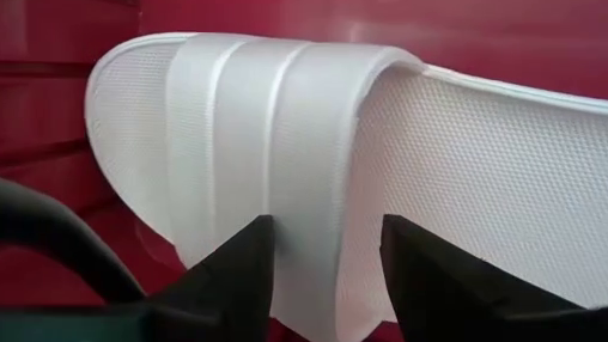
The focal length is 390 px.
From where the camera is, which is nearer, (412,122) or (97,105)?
(412,122)

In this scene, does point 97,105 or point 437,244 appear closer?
point 437,244

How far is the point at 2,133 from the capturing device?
13.6 cm

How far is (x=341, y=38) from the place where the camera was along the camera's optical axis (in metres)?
0.151

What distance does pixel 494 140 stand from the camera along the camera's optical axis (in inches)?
4.44

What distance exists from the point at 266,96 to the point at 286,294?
0.061 metres

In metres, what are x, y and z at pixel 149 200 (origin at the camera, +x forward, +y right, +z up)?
(0.158, -0.064, -0.012)

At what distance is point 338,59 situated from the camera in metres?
0.103

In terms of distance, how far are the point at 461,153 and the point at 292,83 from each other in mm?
55

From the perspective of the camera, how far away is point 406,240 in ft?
0.282

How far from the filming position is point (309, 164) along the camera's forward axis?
0.341ft

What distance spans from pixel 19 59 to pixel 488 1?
0.544 ft

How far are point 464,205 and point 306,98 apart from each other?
0.196ft

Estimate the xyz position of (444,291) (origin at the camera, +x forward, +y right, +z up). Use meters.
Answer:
(0.070, 0.025, -0.021)

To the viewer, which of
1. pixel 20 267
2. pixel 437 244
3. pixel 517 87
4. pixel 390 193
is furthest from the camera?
pixel 20 267

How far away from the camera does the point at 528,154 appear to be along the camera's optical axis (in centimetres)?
11.0

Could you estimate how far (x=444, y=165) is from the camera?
0.120 m

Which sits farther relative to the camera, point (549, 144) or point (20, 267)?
point (20, 267)

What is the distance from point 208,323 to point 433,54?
0.125 m

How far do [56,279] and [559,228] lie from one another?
187 millimetres

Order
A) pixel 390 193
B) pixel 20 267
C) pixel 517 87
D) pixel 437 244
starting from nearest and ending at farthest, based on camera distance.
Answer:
pixel 437 244 < pixel 517 87 < pixel 390 193 < pixel 20 267

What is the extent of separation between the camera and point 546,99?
0.104 meters

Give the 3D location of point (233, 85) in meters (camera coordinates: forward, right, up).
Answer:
(0.113, -0.021, 0.025)
